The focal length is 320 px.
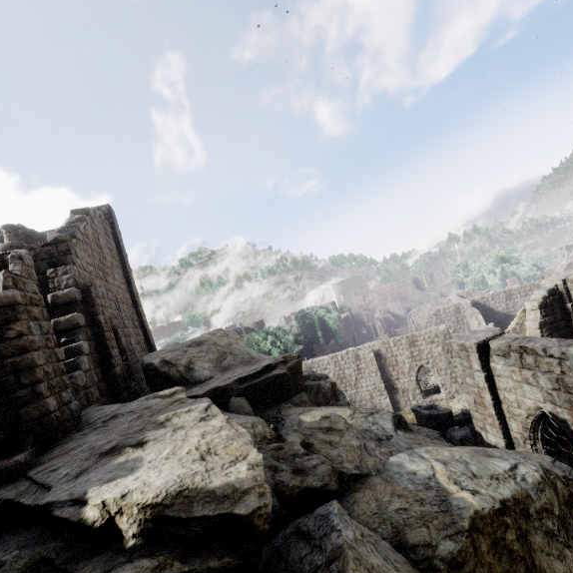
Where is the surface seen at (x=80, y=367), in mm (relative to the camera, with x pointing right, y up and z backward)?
(-5994, -2410, -9521)

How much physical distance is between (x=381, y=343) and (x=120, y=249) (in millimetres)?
22061

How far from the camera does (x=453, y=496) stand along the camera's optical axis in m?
4.77

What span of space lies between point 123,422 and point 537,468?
7.81 meters

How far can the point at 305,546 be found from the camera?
382 cm

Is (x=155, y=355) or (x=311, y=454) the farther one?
(x=155, y=355)

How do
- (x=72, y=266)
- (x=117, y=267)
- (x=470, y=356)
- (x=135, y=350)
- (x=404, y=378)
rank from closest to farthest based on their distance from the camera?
(x=470, y=356)
(x=72, y=266)
(x=135, y=350)
(x=117, y=267)
(x=404, y=378)

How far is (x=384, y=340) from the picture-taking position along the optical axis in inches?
1118

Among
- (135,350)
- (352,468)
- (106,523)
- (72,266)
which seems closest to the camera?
(106,523)

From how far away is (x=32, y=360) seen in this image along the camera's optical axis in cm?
656

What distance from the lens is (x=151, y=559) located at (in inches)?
123

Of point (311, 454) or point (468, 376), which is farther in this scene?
point (468, 376)

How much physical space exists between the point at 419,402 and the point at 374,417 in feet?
70.8

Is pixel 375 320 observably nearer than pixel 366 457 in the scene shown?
No

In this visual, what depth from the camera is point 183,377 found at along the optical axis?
12646 millimetres

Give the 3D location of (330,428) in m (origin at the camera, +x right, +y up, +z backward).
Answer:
(1.02, -3.22, -7.06)

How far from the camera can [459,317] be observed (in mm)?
34539

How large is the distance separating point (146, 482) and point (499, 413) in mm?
11123

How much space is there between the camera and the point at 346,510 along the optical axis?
5.24 m

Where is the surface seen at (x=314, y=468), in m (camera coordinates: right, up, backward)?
(0.56, -3.49, -5.97)

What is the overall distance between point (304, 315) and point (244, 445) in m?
51.8

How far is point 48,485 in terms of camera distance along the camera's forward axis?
192 inches

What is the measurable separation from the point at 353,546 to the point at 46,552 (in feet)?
12.0
